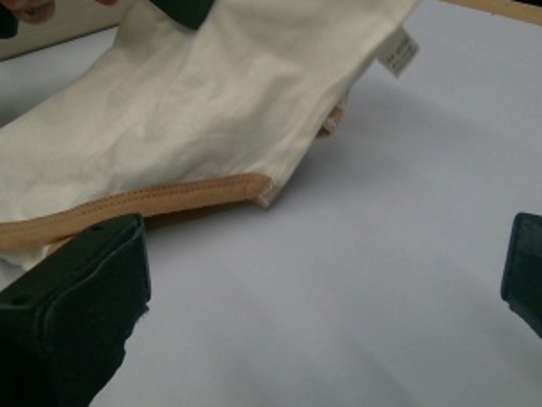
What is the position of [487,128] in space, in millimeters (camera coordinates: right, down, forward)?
(124, -43, 213)

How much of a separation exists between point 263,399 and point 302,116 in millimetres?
117

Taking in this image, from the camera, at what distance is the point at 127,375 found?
0.138 metres

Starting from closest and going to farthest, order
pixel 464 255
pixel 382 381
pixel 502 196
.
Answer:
pixel 382 381 → pixel 464 255 → pixel 502 196

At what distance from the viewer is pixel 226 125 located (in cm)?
17.2

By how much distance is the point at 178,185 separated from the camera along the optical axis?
17.5 cm

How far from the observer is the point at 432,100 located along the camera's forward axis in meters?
0.241

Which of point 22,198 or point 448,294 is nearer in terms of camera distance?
point 448,294

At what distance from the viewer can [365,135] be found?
0.726ft

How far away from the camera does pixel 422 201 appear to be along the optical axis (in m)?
0.180

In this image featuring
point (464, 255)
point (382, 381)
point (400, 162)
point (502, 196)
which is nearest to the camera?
point (382, 381)

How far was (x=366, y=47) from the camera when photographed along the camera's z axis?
0.166 meters

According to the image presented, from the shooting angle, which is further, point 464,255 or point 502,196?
point 502,196

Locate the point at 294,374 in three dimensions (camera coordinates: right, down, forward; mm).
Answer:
(8, 58, 131)

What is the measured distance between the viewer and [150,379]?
13.7 centimetres

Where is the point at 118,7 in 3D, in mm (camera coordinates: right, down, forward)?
(-151, -194, 388)

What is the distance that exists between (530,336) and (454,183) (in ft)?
0.262

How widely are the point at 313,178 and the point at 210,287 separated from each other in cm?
7.8

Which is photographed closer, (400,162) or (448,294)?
(448,294)

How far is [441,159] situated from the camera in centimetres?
19.9

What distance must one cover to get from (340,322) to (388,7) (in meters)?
0.133

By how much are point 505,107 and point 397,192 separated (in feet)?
0.347

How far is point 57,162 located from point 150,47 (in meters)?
0.074
